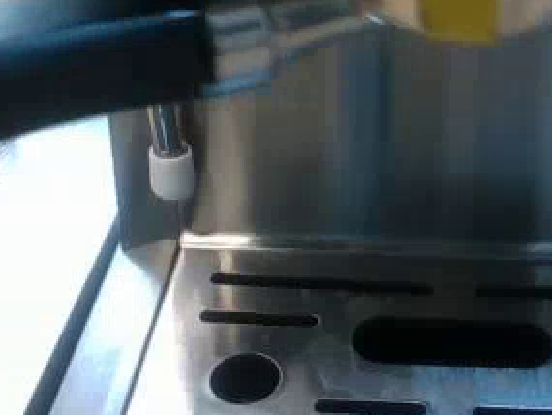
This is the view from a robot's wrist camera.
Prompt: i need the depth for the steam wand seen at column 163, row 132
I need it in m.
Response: 0.343 meters

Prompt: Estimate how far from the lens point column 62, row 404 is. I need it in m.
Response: 0.329 meters

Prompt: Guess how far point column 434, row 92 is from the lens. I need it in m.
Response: 0.332 meters

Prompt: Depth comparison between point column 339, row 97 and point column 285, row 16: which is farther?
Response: point column 339, row 97

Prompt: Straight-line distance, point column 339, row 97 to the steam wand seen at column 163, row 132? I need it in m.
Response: 0.051 meters

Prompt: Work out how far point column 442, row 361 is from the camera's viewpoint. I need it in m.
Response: 0.325 meters

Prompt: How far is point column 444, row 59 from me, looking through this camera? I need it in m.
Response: 0.325 meters

